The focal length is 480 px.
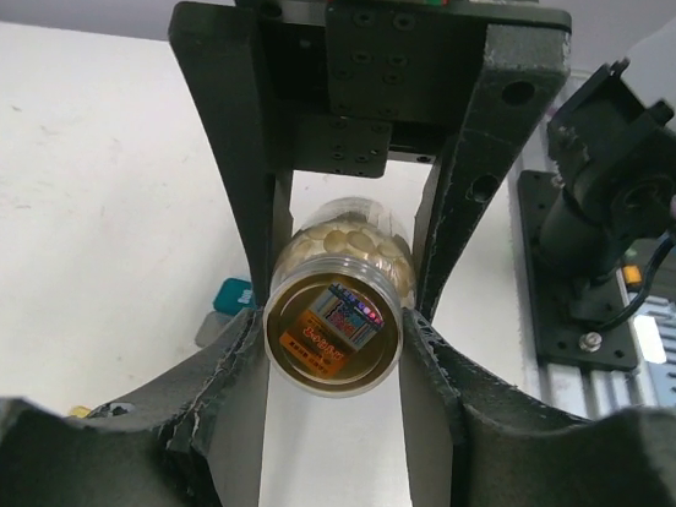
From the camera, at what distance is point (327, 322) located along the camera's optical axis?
132 mm

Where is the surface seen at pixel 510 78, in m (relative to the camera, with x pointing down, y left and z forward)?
(-0.042, -0.042, 0.117)

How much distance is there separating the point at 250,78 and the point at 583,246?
11.63 inches

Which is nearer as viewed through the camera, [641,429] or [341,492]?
[641,429]

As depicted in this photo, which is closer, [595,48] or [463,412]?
[463,412]

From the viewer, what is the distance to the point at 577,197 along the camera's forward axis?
0.993ft

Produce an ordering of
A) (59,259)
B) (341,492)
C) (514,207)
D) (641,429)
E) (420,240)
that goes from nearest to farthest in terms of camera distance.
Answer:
1. (641,429)
2. (420,240)
3. (341,492)
4. (59,259)
5. (514,207)

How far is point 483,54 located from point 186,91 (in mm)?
466

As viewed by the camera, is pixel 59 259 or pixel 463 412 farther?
pixel 59 259

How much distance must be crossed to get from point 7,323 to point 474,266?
13.68 inches

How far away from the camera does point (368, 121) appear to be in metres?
0.17

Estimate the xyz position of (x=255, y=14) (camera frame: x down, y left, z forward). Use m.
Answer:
(-0.062, 0.021, 0.124)

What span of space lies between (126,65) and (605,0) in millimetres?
536

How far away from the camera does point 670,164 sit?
27.4 cm

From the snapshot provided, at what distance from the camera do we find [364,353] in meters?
0.13

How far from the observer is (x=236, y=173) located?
15.2 cm

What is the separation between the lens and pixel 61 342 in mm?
325

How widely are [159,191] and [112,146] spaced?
84 millimetres

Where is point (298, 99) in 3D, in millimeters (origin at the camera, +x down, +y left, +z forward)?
(-52, 14, 164)

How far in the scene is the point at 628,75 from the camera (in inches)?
11.12

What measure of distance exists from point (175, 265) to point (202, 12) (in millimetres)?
275

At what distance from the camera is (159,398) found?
8.0 cm

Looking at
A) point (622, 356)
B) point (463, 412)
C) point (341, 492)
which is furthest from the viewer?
point (622, 356)
